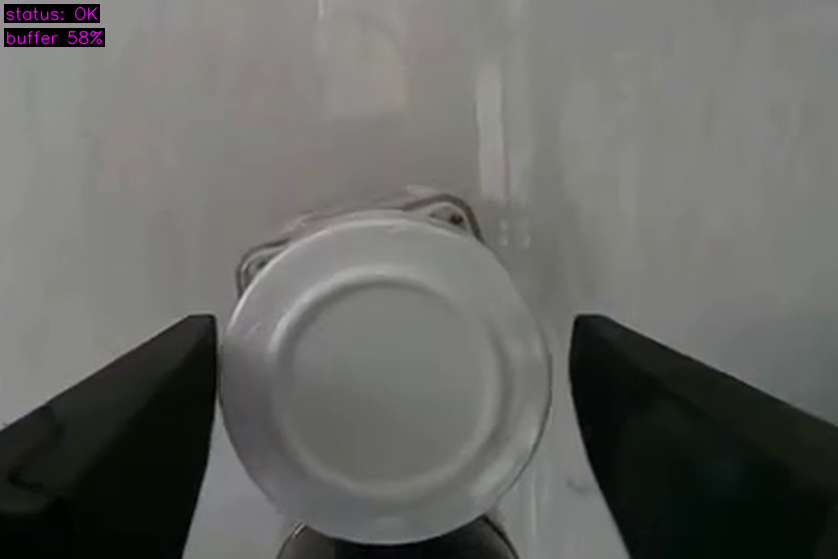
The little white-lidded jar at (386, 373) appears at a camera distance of 9.9 cm.
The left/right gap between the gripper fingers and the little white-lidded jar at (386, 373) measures 0.3 cm left.
